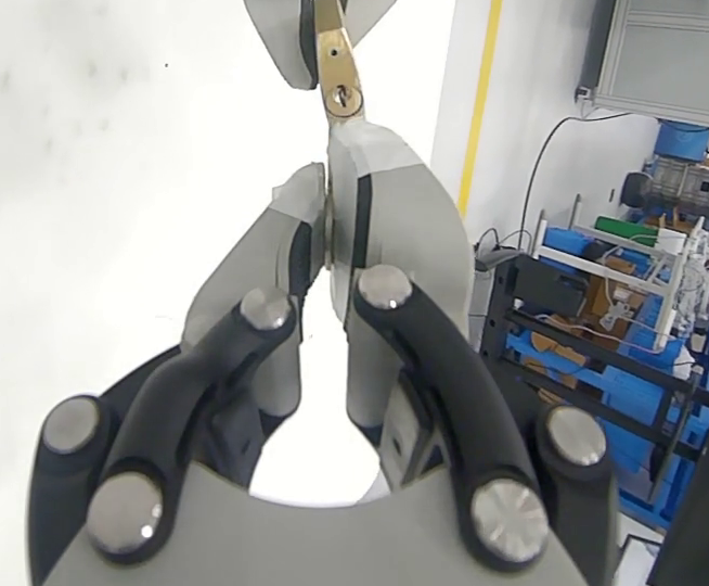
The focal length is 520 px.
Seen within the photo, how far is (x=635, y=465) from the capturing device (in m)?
2.930

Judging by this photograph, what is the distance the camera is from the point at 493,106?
2.194 m

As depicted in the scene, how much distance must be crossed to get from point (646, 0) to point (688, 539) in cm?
252.3

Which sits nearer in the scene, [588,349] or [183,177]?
[183,177]

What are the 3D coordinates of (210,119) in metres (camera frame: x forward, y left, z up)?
(0.287, 0.083, 0.101)

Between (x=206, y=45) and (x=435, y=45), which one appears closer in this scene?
(x=206, y=45)

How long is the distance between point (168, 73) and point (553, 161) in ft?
10.556

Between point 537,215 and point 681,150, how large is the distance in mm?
3865

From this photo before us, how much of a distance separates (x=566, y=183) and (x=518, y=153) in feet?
3.468

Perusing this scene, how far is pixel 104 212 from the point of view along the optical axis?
0.261m

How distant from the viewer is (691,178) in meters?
5.354

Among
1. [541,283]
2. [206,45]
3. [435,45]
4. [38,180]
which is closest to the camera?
[38,180]

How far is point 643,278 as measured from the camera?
323.4cm

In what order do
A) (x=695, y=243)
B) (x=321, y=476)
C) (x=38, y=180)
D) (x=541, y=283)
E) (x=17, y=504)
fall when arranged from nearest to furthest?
(x=38, y=180), (x=17, y=504), (x=321, y=476), (x=541, y=283), (x=695, y=243)

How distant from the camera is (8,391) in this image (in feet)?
0.874

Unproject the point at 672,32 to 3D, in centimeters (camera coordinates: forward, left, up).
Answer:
(259.6, -170.7, 134.8)

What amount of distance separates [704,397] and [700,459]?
225 mm

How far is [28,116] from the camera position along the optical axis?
0.209 meters

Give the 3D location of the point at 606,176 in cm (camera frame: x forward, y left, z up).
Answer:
(438.5, -212.3, 96.9)

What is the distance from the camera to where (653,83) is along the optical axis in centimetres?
274.3

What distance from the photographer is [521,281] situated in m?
2.443

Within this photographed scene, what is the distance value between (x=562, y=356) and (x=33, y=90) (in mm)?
3019

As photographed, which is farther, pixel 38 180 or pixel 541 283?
pixel 541 283
